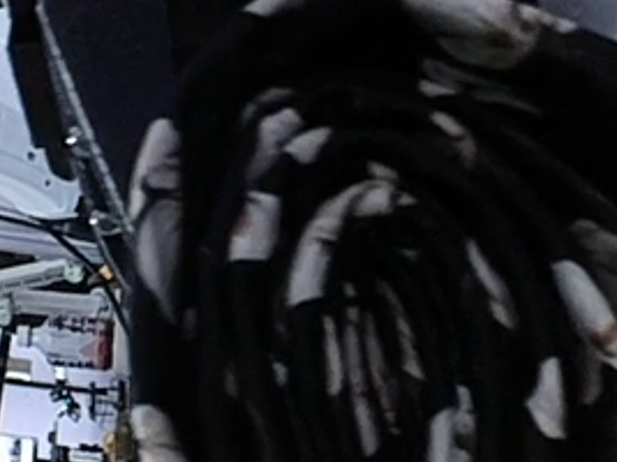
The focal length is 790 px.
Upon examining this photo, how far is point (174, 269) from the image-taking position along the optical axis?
0.243ft

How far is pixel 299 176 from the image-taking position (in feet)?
0.249

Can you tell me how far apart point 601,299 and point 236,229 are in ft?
0.113

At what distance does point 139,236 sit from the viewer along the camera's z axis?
0.074m

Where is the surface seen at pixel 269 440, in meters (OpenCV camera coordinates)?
(-0.004, 0.018, 0.069)

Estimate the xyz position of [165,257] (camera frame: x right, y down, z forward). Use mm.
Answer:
(-14, 3, 74)

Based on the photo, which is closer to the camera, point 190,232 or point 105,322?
point 190,232

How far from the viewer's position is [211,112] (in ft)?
0.259

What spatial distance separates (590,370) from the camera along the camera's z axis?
0.218ft

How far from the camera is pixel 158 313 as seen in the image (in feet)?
0.239

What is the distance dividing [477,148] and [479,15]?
0.044 feet

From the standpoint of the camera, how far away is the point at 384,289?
0.075 metres

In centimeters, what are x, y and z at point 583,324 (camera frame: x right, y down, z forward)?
(2.4, 0.9, 6.7)

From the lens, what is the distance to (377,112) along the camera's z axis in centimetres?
7.7

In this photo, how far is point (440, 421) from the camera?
0.070 metres

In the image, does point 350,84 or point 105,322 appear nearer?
point 350,84

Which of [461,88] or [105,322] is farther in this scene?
[105,322]

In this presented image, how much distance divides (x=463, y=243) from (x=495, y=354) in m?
0.011

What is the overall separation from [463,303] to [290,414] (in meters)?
0.019

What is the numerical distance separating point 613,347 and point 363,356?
23 millimetres
